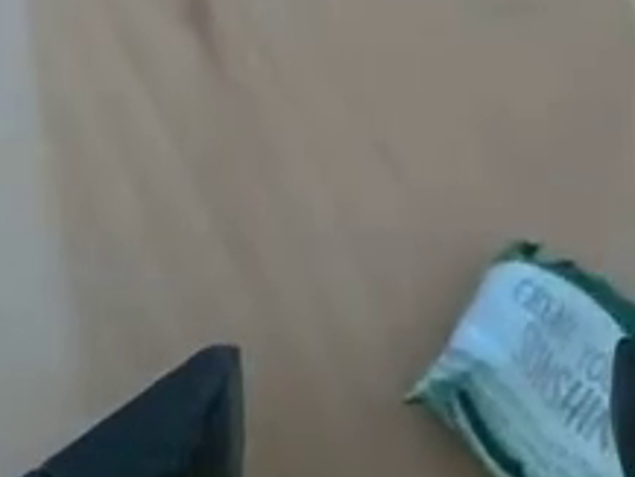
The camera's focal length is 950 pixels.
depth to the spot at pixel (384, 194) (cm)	14.3
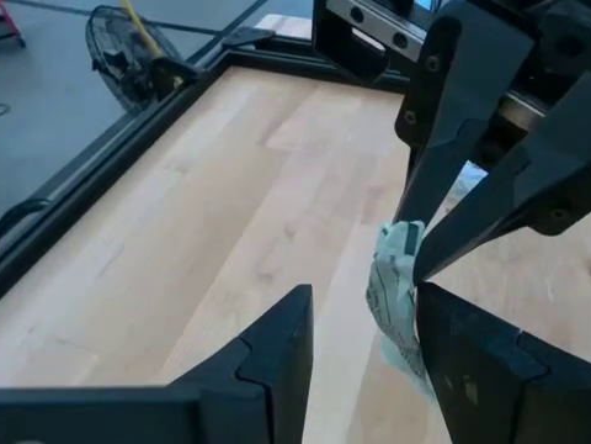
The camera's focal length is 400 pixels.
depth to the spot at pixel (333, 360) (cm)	29.2
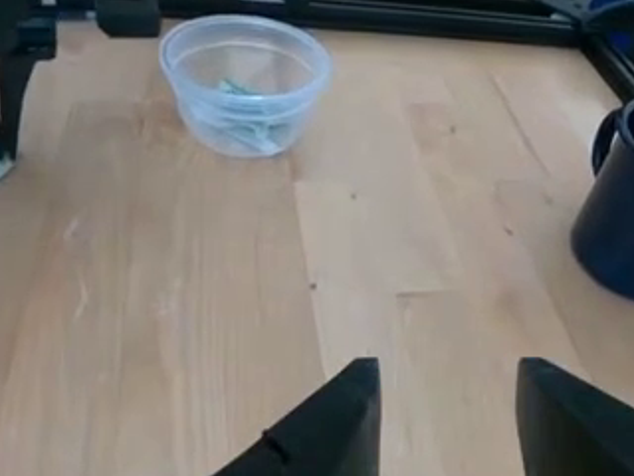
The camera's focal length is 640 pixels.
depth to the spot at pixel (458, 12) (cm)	58.3
